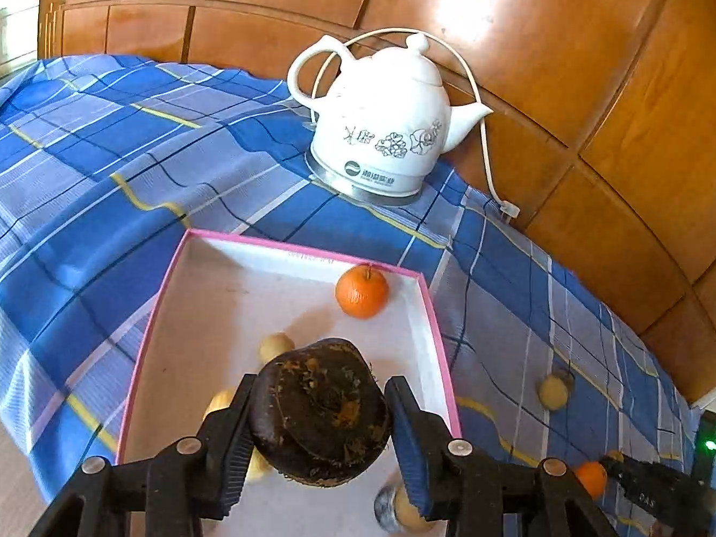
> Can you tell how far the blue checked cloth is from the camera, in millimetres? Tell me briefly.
About 250 millimeters.
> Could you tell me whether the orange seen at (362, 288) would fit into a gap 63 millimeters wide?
Yes.
